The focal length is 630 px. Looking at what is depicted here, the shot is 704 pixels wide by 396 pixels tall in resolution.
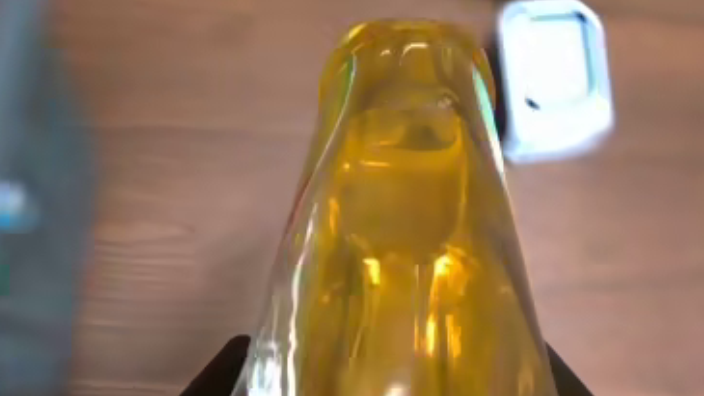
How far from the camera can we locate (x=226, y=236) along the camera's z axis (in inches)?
21.06

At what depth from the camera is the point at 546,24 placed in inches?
20.87

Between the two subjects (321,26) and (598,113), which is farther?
(321,26)

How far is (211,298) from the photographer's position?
20.44 inches

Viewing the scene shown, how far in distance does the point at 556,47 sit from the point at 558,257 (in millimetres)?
187

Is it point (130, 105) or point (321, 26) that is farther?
point (321, 26)

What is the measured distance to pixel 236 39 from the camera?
0.59 metres

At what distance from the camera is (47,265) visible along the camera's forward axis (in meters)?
0.45

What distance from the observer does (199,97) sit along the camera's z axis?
0.57m

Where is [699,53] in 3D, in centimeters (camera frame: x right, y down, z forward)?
(37.4, -15.5, 64.5)

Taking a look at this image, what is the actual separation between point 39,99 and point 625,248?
493 mm

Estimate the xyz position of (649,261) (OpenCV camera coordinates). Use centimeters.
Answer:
(27.5, 5.9, 57.1)

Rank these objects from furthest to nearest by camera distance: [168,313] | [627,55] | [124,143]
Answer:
1. [627,55]
2. [124,143]
3. [168,313]

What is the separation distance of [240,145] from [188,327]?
0.16 metres

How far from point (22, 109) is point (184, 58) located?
0.32 metres

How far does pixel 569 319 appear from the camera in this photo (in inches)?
21.55

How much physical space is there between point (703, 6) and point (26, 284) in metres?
0.64

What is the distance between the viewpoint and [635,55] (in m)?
0.64

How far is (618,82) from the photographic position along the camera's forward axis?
62.3cm

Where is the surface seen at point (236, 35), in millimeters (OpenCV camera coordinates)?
(-109, -154, 590)

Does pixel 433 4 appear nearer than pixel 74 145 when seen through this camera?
No

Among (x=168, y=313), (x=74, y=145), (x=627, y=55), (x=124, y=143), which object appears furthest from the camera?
(x=627, y=55)

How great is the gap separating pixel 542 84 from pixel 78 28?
421 millimetres
